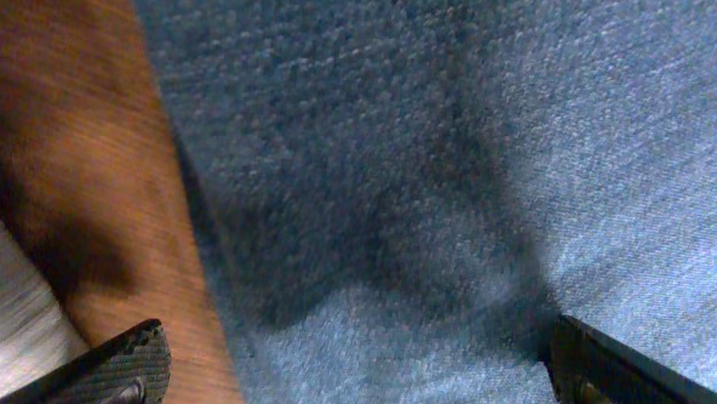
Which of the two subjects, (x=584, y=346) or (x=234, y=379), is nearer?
(x=584, y=346)

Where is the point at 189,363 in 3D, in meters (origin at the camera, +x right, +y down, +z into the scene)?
(-0.049, 0.047, 0.114)

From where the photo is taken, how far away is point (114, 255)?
0.332 ft

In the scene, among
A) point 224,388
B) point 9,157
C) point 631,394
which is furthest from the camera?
point 224,388

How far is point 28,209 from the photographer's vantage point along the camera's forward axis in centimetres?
9.3

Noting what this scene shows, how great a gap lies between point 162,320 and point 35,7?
0.08 metres

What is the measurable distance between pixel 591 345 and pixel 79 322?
123 mm

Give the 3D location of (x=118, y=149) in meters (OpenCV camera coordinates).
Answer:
(-0.059, -0.013, 0.096)

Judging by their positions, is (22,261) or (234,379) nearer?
(22,261)

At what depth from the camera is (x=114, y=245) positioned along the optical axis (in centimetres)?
10.1

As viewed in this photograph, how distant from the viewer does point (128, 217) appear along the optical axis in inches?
3.97

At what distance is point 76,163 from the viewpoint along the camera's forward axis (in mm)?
94

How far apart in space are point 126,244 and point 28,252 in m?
0.02

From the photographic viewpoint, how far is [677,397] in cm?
5.9

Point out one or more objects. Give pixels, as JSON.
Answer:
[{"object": "denim", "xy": [459, 223]}]

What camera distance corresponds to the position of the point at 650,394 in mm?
63

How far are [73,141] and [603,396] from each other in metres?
0.13

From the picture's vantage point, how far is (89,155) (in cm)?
9.4
